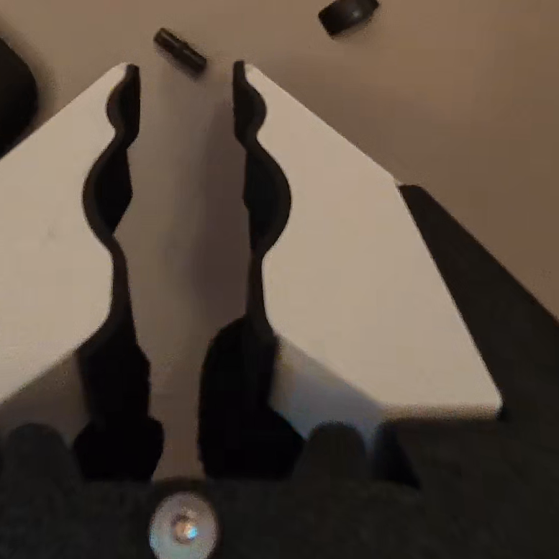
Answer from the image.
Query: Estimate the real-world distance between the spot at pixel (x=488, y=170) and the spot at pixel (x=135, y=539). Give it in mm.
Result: It's about 150 millimetres.
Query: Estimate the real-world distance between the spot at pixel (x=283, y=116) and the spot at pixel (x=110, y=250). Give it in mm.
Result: It's about 45 millimetres.
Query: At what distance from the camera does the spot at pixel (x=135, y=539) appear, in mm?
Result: 55 millimetres from the camera.
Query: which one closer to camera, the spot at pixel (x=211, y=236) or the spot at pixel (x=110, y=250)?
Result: That's the spot at pixel (x=110, y=250).
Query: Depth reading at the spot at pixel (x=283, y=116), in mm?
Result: Somewhere near 108 millimetres.
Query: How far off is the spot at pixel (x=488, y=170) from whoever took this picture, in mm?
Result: 175 millimetres.
